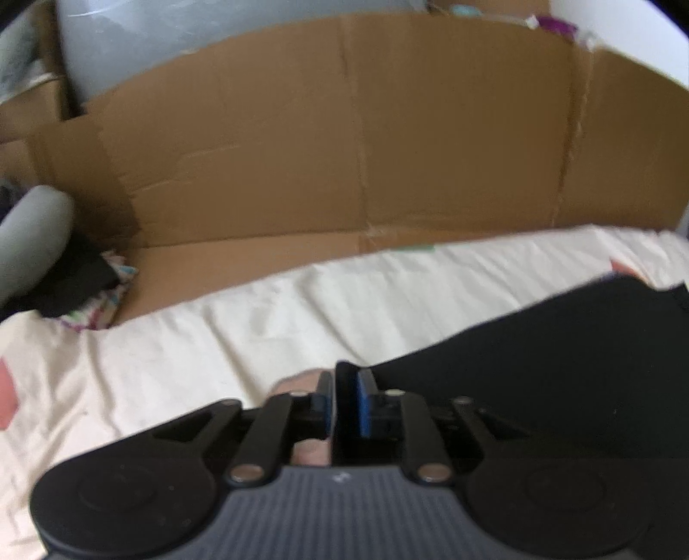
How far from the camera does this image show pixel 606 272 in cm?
20.5

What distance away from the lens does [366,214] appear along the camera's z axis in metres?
0.334

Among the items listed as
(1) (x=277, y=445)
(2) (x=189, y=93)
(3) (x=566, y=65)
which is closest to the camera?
(1) (x=277, y=445)

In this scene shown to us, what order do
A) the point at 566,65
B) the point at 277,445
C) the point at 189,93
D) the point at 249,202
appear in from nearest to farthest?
the point at 277,445 < the point at 566,65 < the point at 189,93 < the point at 249,202

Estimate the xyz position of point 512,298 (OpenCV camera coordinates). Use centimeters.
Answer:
(11.5, 0.0, 20.0)

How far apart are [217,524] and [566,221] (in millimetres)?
379

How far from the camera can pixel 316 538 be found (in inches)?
1.55

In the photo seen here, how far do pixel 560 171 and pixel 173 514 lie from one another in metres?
0.367

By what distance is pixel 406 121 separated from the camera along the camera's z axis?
0.860 ft

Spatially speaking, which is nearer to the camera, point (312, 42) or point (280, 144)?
point (312, 42)

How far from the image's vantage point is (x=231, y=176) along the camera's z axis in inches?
12.68

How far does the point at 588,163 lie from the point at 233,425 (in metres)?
0.362

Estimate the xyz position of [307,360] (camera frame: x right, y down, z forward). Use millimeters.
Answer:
(-20, 31, 159)

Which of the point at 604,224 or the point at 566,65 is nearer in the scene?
the point at 566,65

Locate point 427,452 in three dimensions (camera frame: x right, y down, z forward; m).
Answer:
(0.018, 0.034, 0.064)

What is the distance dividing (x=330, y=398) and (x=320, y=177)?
26.7 cm

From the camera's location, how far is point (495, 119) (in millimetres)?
240

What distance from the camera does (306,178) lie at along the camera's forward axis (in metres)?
0.320

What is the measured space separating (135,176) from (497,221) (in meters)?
0.440

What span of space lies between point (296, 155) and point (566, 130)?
0.906 feet

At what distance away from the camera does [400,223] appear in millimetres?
327

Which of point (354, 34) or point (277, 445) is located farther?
point (354, 34)

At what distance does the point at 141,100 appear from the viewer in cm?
25.1
